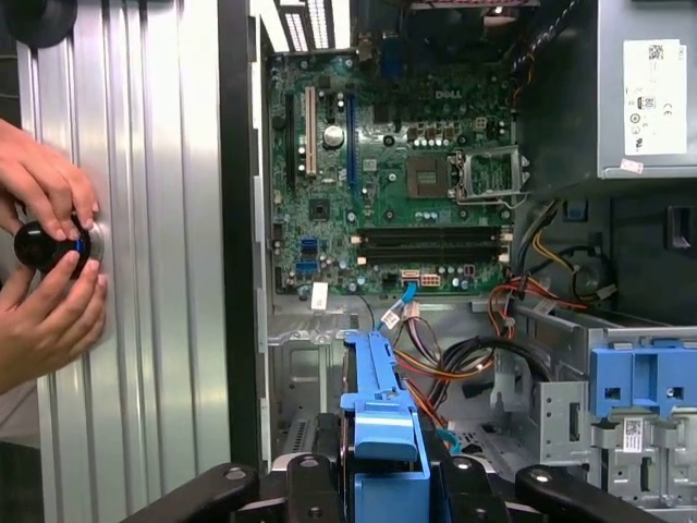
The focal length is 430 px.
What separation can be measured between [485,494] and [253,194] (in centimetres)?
23.8

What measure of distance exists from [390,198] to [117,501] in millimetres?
448

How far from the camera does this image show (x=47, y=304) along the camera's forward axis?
41.1cm

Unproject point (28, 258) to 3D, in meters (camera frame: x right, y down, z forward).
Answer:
(-0.310, -0.008, 0.413)

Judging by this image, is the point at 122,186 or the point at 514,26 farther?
the point at 122,186

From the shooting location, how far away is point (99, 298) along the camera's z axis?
1.478ft

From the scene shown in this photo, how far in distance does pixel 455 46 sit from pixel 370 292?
0.24 m

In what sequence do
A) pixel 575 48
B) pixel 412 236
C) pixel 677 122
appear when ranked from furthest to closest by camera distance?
1. pixel 412 236
2. pixel 575 48
3. pixel 677 122

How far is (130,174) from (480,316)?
40.4 cm

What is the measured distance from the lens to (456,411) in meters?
0.46

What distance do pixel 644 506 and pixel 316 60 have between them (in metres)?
0.47

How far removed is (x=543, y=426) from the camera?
0.30 m

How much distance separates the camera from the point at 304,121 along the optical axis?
0.43 metres

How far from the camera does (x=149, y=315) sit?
46.7 cm

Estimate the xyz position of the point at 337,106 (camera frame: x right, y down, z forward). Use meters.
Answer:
(-0.012, -0.163, 0.433)

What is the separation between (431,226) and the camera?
44.0cm

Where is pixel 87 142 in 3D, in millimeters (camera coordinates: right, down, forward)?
(-280, -135, 458)

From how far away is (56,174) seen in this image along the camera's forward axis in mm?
418

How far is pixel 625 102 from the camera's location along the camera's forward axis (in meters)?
0.29

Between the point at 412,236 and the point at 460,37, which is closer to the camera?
the point at 460,37

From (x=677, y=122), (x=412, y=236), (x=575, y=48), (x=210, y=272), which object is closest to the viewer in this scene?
(x=677, y=122)

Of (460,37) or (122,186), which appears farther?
(122,186)

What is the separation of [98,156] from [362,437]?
46.8cm
